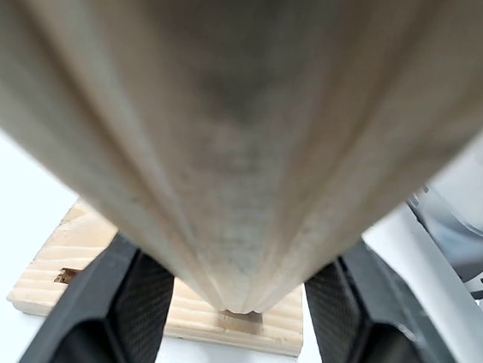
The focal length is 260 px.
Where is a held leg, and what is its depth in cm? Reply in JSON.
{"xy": [223, 123], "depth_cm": 4.1}
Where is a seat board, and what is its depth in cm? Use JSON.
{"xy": [42, 284], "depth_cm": 17.8}
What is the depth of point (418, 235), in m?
0.267
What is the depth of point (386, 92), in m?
0.038
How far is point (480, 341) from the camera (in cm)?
20.2
